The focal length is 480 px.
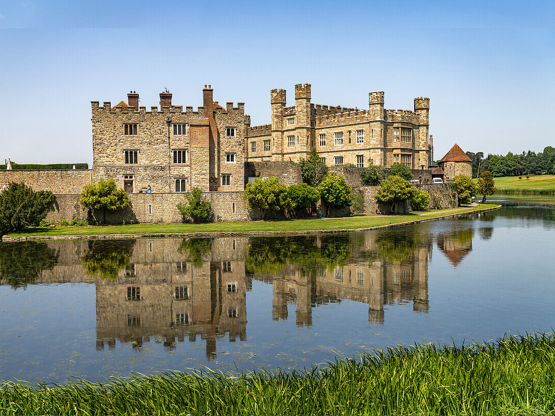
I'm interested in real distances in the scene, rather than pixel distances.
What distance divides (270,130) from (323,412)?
6197 centimetres

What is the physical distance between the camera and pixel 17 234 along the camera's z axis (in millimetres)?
35230

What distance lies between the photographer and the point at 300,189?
46037 millimetres

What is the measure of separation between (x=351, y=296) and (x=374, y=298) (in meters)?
0.88

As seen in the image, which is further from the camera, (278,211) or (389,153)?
(389,153)

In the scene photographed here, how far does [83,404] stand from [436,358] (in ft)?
25.8

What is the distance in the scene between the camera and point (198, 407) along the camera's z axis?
30.7 ft

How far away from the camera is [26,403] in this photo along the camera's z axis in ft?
30.9

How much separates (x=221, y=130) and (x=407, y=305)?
3423 centimetres

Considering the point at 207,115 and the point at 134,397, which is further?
the point at 207,115

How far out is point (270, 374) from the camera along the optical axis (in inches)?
431

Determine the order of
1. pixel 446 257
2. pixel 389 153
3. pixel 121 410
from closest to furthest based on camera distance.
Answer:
pixel 121 410
pixel 446 257
pixel 389 153

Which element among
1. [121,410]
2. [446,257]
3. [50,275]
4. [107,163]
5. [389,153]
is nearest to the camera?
[121,410]

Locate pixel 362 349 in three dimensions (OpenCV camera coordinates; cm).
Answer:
(230, 386, 1299)

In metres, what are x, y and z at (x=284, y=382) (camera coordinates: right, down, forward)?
(0.14, 3.73, 10.21)

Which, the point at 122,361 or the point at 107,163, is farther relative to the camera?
the point at 107,163

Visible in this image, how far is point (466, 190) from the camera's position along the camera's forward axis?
6688cm

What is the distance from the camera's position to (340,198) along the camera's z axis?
47.9 meters

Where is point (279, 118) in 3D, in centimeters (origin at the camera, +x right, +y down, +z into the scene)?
(22, -1255, 6694)

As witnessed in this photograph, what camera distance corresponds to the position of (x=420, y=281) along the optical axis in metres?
20.9

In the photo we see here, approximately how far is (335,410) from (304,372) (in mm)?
2428

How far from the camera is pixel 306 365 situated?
39.3 ft

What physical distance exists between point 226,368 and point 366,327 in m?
5.00
